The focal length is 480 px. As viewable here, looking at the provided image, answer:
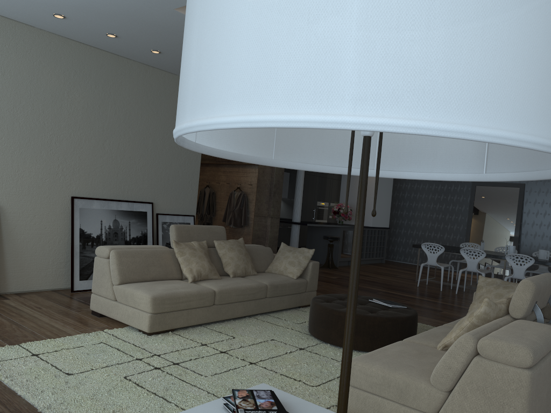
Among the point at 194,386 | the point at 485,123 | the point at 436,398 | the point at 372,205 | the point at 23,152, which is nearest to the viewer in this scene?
the point at 485,123

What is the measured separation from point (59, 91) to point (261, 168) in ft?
13.4

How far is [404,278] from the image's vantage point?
9694 millimetres

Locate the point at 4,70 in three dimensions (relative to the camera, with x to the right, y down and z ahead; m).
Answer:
(-2.91, -1.47, 5.13)

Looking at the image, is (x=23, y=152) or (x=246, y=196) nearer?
(x=23, y=152)

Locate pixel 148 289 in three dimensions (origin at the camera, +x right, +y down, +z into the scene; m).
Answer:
(-1.16, 0.75, 4.36)

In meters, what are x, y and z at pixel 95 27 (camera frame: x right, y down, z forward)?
(-1.94, -1.94, 5.15)

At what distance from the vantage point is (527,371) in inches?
89.6

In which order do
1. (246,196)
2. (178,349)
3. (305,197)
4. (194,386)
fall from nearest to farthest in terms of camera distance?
(194,386)
(178,349)
(246,196)
(305,197)

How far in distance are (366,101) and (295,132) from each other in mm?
669

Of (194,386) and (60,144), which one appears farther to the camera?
(60,144)

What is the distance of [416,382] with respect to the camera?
2.60m

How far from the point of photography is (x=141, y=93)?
644 cm

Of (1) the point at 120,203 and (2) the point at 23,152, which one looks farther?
(1) the point at 120,203

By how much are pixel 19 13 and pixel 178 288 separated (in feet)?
10.8

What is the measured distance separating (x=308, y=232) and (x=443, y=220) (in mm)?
3777

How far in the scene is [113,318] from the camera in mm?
4486

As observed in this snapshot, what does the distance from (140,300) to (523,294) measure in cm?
302

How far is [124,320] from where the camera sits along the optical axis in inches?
172

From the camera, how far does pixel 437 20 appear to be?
0.53 metres

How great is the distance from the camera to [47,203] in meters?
5.58

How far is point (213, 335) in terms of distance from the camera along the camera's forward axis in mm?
4355

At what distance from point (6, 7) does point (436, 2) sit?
17.9 feet
